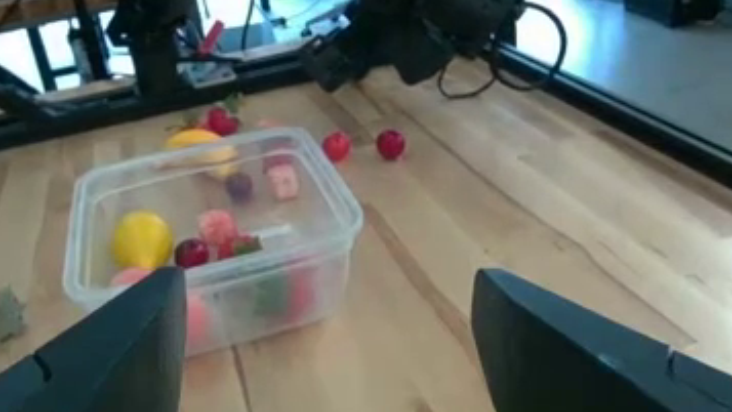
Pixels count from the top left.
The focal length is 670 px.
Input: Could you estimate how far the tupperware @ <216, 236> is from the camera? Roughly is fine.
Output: Relative to the camera, the tupperware @ <216, 236> sits at a depth of 42 centimetres.
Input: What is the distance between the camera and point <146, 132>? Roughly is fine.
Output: From the look of it, point <146, 132> is 70 centimetres from the camera.
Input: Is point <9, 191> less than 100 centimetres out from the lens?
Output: Yes
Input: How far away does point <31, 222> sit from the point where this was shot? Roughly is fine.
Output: The camera depth at point <31, 222> is 54 centimetres.
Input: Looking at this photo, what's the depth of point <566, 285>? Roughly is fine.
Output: The camera sees point <566, 285> at a depth of 41 centimetres.
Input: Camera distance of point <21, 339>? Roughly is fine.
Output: Relative to the camera, point <21, 339> sits at a depth of 40 centimetres.
